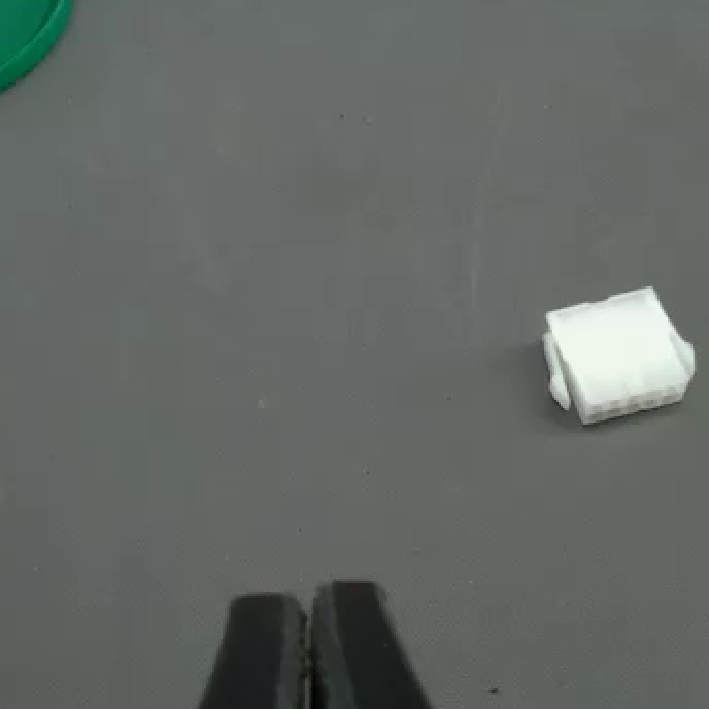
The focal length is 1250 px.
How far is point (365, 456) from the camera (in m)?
0.288
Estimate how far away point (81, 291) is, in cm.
31.7
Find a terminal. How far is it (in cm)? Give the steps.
Location: (617, 357)
Edges: (549, 373), (683, 340)
Apparent span = sqrt((683 - 549)^2 + (373 - 340)^2) = 138 px
Actual span: about 3.0 cm
Depth = focal length * actual span / apparent span = 1250 * 3.0 / 138 = 27.2 cm
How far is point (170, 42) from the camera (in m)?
0.358
